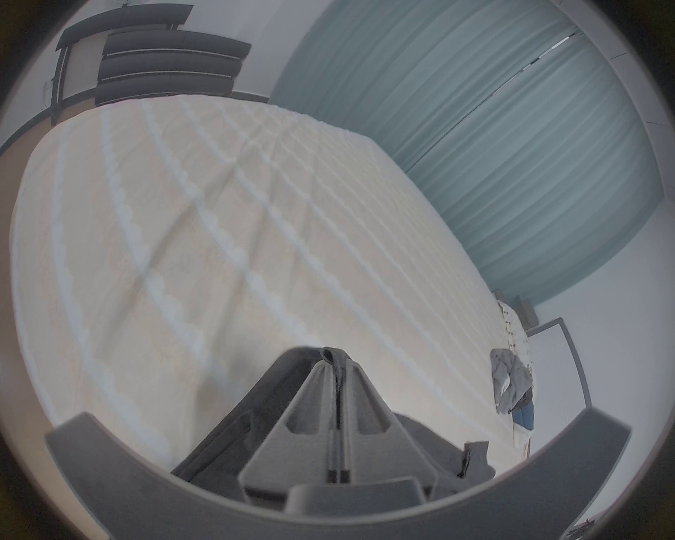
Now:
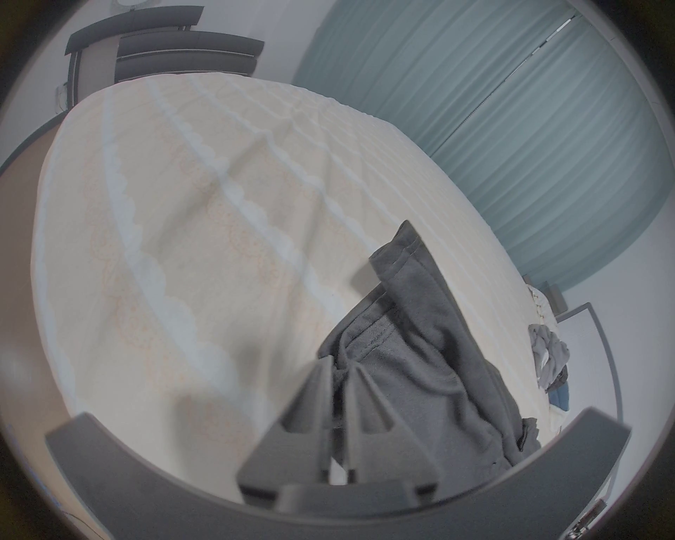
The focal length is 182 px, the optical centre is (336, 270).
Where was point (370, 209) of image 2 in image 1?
[303, 273]
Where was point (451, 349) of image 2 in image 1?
hidden
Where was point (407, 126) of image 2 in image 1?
[387, 138]
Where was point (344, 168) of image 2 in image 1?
[284, 222]
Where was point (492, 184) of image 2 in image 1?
[468, 200]
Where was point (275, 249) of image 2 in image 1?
[193, 346]
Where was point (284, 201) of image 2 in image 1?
[204, 288]
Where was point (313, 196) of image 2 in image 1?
[236, 275]
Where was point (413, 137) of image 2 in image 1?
[393, 150]
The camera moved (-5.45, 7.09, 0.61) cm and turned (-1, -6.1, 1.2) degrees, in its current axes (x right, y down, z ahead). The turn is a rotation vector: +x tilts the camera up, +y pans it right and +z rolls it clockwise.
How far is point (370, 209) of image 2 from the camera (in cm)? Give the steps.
Match in image 1: (303, 273)
Lens distortion: small
Corrected for the turn = (303, 273) rotated by (1, 6.1, -1.2) degrees = (323, 270)
Parallax in y = 270 − 209 = 61 px
Pixels from centre = 270 − 270 = 0 px
Depth = (focal length × move down − pixels from centre × move ahead) ÷ parallax = (182 × 7.09 − 0 × 0.61) ÷ 61 = (1290.38 − 0) ÷ 61 = 1290.38 ÷ 61 = 21.2 cm
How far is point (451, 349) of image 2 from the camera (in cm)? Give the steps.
Match in image 1: hidden, so can't triangulate
Depth by eye ≈ 12.4 cm
